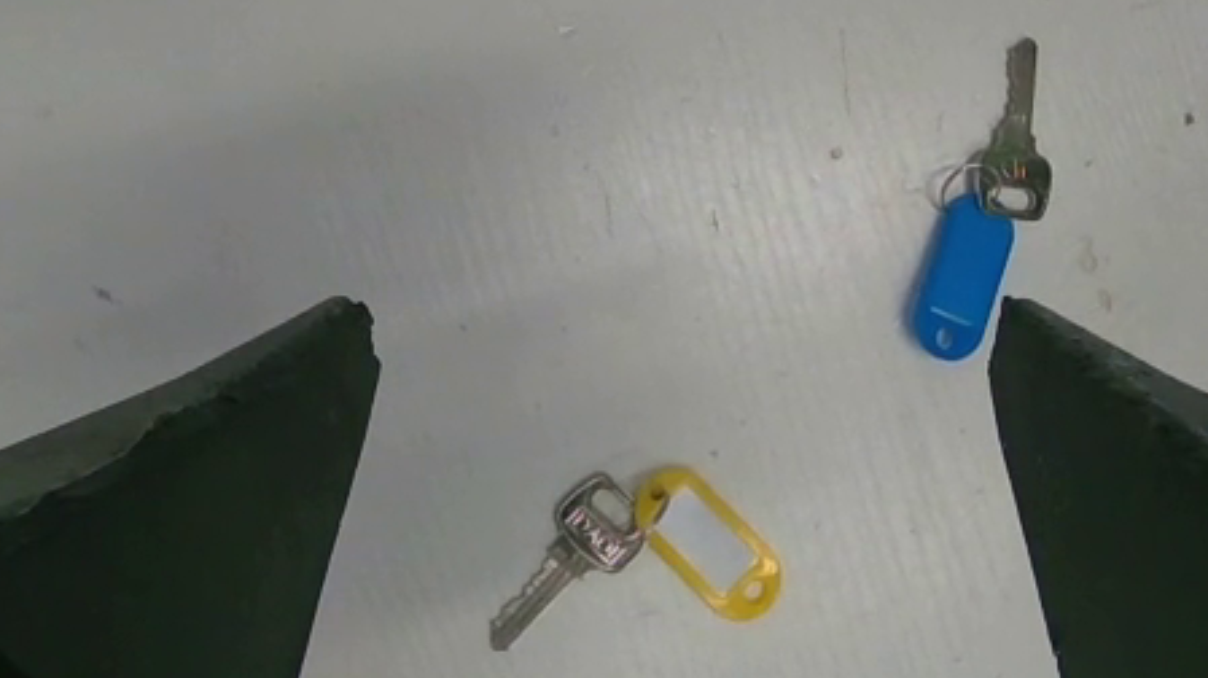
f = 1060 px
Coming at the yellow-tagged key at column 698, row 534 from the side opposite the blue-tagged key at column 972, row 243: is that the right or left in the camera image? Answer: left
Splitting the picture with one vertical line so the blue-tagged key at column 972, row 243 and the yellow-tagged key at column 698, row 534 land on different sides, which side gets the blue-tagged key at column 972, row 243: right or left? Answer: right
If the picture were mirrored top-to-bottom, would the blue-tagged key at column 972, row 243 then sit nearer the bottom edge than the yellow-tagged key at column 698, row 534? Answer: yes
